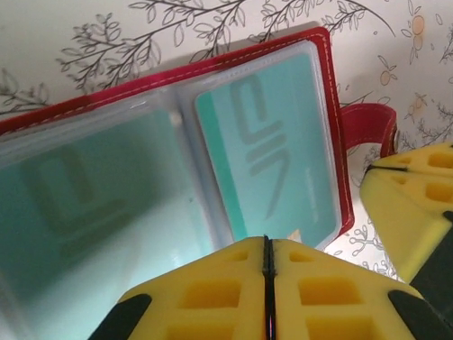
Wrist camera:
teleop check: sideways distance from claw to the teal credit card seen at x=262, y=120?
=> left by 0.2 centimetres
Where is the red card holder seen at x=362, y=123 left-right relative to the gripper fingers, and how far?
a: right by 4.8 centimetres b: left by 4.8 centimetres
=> a
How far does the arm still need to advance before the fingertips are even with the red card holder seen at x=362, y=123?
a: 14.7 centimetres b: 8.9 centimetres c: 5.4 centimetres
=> b
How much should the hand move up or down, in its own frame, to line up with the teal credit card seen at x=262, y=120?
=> up by 1.7 centimetres
